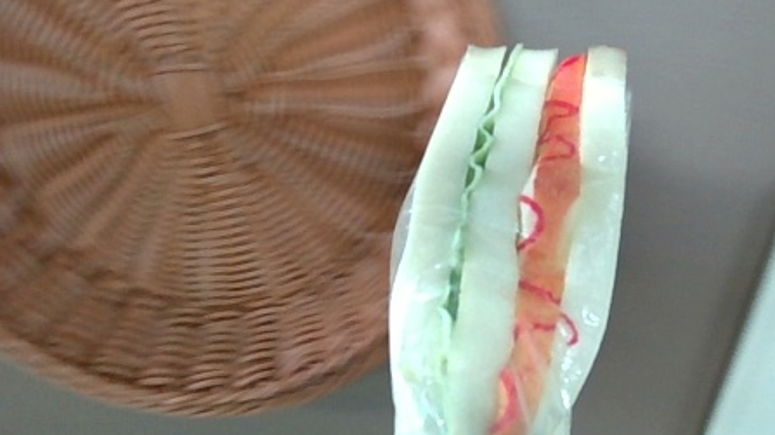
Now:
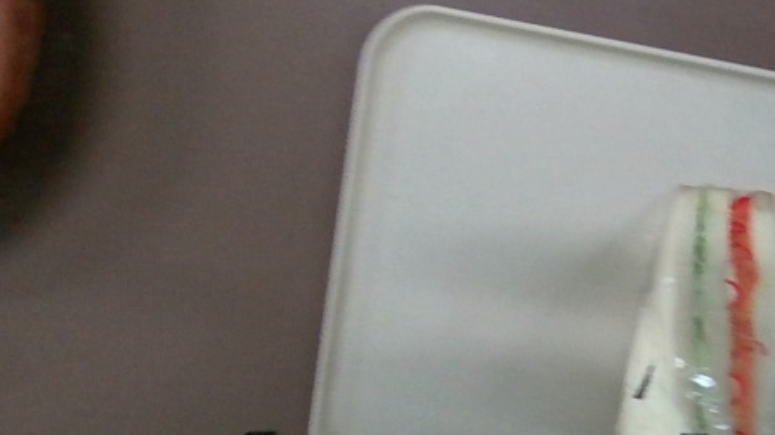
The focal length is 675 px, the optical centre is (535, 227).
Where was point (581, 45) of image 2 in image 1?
out of view
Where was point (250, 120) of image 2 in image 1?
[644, 257]
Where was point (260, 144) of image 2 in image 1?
[651, 281]
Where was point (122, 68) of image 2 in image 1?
hidden
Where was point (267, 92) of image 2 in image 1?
[667, 232]
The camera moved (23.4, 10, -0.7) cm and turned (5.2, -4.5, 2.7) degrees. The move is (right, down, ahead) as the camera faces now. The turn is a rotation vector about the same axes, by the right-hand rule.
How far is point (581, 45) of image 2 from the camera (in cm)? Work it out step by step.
In image 1: out of view, so can't triangulate
Depth by eye ≈ 32.9 cm
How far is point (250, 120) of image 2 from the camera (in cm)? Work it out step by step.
In image 1: (644, 257)
Lens distortion: small
With the camera's turn undone = (644, 257) rotated by (-5.2, 4.5, -2.7) degrees = (703, 313)
Shift in x = 703 - 250 = 453 px
Pixels from centre = 703 - 535 = 168 px
Depth = (focal length * move right - pixels from centre * move ahead) / shift = (675 * 23.4 - 168 * (-0.7)) / 453 = (15795 - (-117.6)) / 453 = 15912.6 / 453 = 35.1 cm
